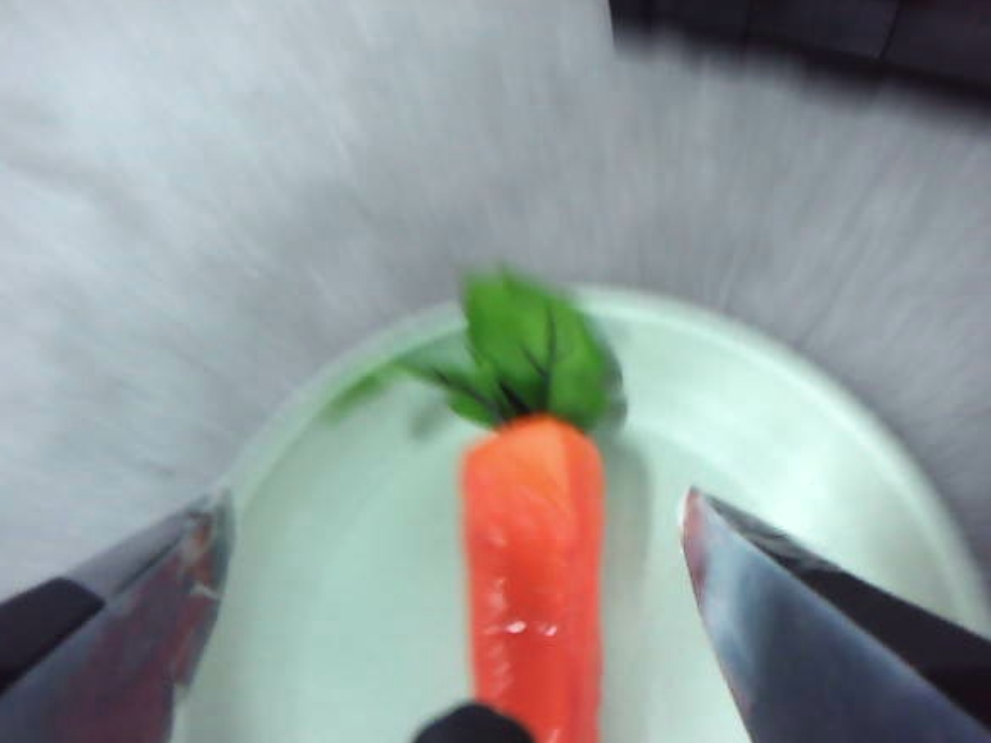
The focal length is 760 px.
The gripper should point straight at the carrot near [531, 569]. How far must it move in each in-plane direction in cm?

1.7 cm right, then 4.0 cm down.

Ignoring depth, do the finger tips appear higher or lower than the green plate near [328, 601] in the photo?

Higher.

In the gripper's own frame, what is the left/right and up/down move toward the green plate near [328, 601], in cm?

3.9 cm left, then 7.7 cm down.

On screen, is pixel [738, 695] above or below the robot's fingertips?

Below.

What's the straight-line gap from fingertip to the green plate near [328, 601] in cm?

About 11.3 cm.

